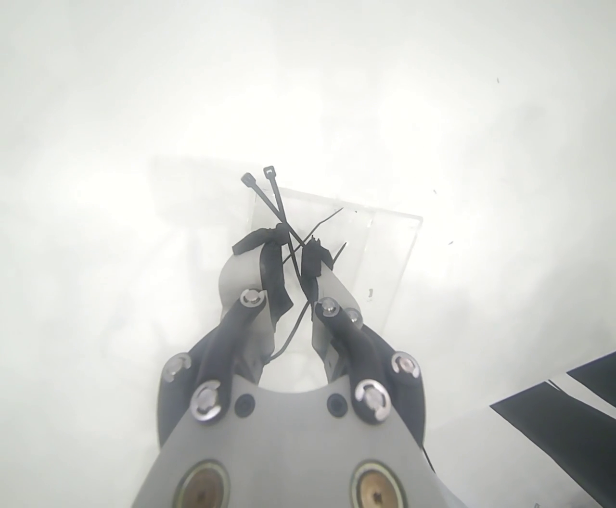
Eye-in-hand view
Is the surface at (513, 282) more remote from the camera than the surface at (380, 274)?
=> Yes
Is the surface at (345, 161) more remote from the camera than the surface at (292, 451)?
=> Yes
Is the surface at (375, 175) more remote from the camera than the surface at (207, 83)?
=> Yes
Are the camera and the surface at (70, 222) separated by more than 5 cm?
=> Yes
need distance the surface at (70, 222) to the surface at (380, 274)
Tell me briefly.
=> Straight-line distance, the surface at (70, 222) to the surface at (380, 274): 20.9 cm.
